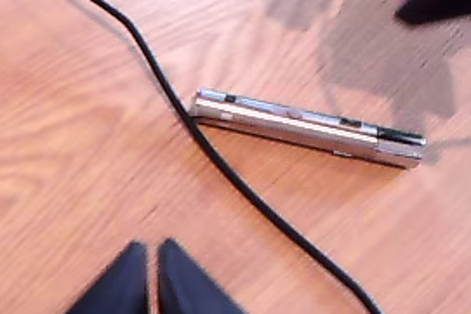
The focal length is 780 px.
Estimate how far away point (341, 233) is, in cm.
35.7
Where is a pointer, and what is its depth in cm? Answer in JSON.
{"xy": [308, 125], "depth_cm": 37.4}
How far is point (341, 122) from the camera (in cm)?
37.5
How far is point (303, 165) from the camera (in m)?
0.378
